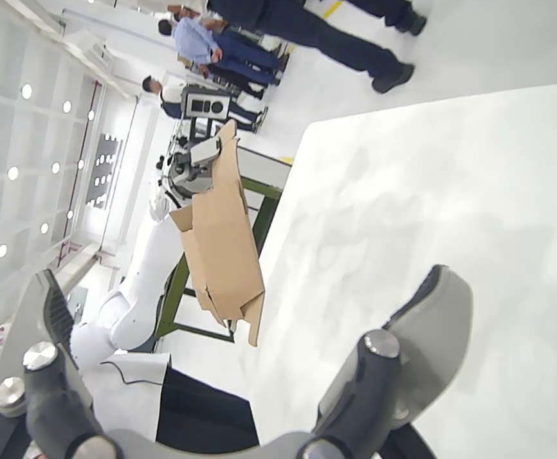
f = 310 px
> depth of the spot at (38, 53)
about 4.58 m
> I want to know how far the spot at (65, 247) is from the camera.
about 6.10 m
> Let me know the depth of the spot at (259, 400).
about 0.58 m
